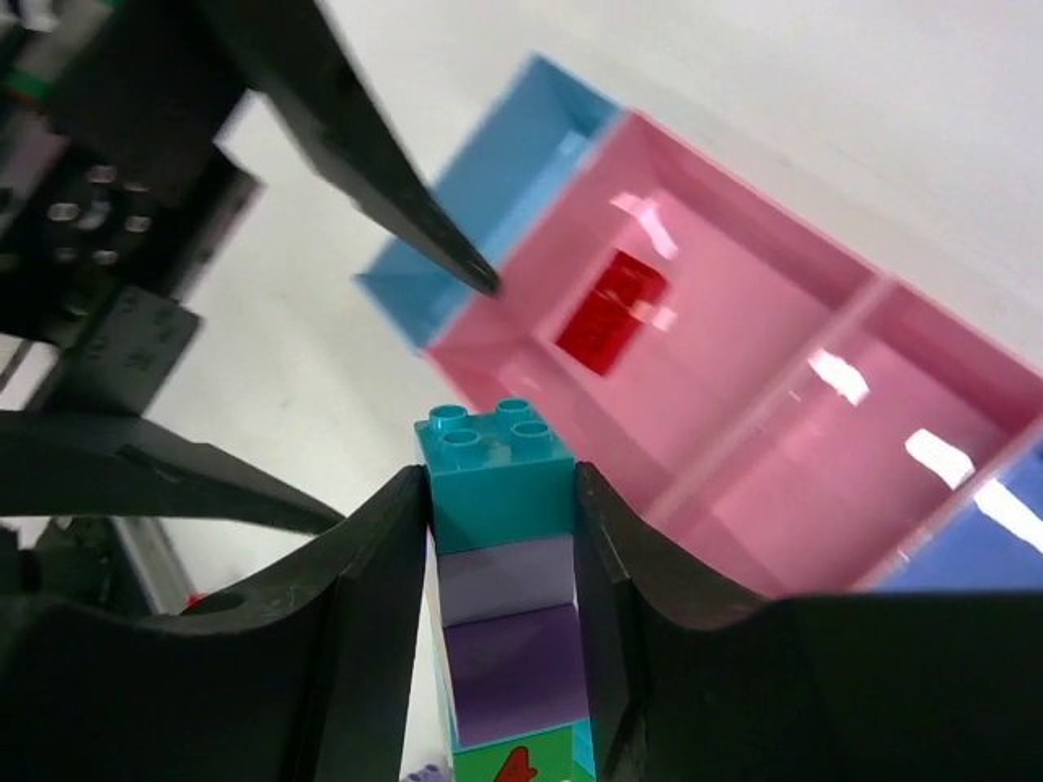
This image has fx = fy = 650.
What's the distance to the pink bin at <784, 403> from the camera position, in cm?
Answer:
27.4cm
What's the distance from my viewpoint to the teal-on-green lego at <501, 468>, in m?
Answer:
0.135m
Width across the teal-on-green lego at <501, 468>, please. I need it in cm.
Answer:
3.1cm
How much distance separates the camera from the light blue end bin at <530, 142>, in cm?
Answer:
39.4cm
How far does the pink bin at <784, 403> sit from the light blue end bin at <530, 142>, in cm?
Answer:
22.6cm
